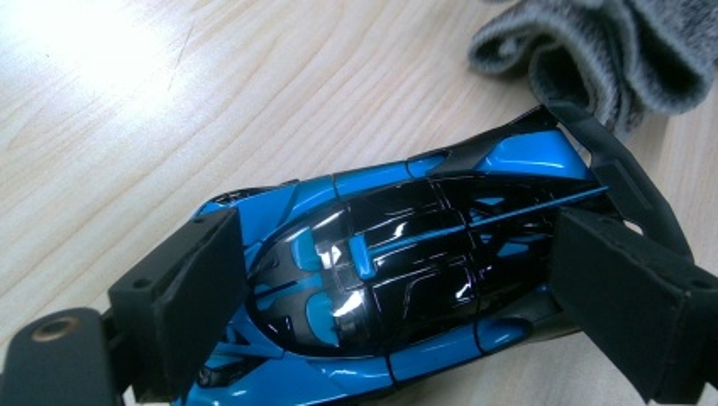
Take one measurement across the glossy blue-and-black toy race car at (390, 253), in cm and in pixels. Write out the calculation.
Actual size ≈ 12.2 cm
Edges: (149, 256), (689, 251)
Size in pixels = √((689 - 149)² + (256 - 251)²) = 540 px
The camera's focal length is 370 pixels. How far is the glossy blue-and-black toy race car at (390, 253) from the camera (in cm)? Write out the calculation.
Depth = focal length × actual size / size in pixels = 370 × 12.2 / 540 = 8.4 cm
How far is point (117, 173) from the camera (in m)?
0.139
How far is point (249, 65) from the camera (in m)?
0.166
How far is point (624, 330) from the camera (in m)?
0.067
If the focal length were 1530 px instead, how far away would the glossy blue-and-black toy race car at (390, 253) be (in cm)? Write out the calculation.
Depth = focal length × actual size / size in pixels = 1530 × 12.2 / 540 = 34.6 cm
